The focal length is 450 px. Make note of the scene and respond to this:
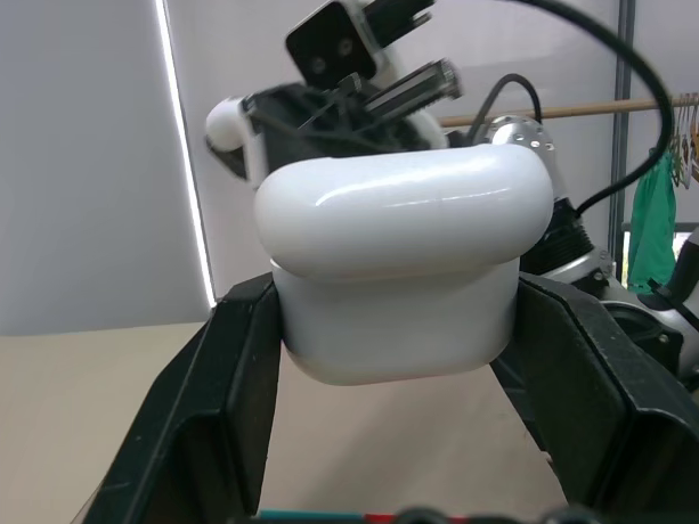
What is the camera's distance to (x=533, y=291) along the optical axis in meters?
0.088

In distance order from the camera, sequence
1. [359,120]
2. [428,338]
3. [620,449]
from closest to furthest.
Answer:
[620,449], [428,338], [359,120]

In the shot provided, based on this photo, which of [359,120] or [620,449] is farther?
[359,120]

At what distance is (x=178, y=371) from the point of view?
66 mm

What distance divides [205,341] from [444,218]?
1.69 inches

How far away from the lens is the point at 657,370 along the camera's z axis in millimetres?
62

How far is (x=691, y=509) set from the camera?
5.5 cm

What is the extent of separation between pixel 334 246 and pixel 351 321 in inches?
0.80

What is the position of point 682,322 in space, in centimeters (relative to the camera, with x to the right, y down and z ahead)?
(23.0, 4.2, 30.2)

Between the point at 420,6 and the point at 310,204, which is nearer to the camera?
the point at 310,204

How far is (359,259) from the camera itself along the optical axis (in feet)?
0.249

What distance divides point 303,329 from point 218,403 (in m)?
0.032

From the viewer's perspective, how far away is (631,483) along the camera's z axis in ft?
0.205

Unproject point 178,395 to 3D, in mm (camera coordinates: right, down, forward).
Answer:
(-24, 19, 62)

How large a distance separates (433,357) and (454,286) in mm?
16

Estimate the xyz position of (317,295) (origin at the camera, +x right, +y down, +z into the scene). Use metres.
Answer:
(-0.006, 0.007, 0.087)

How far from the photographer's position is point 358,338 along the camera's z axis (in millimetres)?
90

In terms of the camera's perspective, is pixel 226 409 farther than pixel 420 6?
No

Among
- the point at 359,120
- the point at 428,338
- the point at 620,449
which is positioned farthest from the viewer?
the point at 359,120

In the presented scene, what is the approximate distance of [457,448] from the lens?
361 millimetres

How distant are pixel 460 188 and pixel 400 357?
36 millimetres

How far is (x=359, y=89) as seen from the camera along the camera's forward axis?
193 mm

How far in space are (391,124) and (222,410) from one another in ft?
0.509
